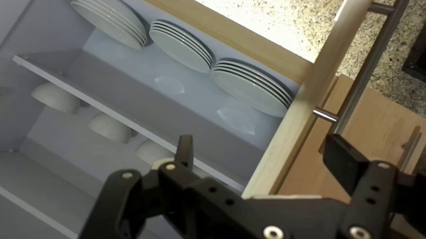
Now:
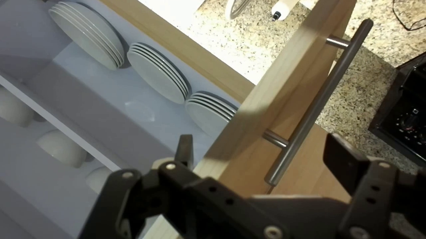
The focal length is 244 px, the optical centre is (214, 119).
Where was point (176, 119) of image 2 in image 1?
[204, 88]
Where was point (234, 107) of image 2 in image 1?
[258, 69]
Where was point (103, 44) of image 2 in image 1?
[126, 27]
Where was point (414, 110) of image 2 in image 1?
out of view
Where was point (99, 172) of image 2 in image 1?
[146, 145]
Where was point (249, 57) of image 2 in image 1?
[268, 13]
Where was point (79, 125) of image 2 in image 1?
[118, 106]
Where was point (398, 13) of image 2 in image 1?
out of view
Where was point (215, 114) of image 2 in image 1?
[241, 79]
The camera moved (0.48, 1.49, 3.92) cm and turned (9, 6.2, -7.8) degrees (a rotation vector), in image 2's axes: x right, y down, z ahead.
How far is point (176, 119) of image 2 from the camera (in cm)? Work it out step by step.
Match in image 1: (204, 88)
Lens distortion: small
With the camera's turn undone = (204, 88) rotated by (-9, -6.2, 7.8) degrees = (179, 123)
Disparity in y = 123 - 119 = 4 px, too small to triangulate
Depth by eye ≈ 84.9 cm
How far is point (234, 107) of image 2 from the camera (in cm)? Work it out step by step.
Match in image 1: (258, 69)
Lens distortion: small
With the camera's turn undone = (258, 69) rotated by (-9, -6.2, 7.8) degrees = (234, 113)
Disparity in y = 113 - 107 = 6 px, too small to triangulate
Depth by eye ≈ 62.7 cm
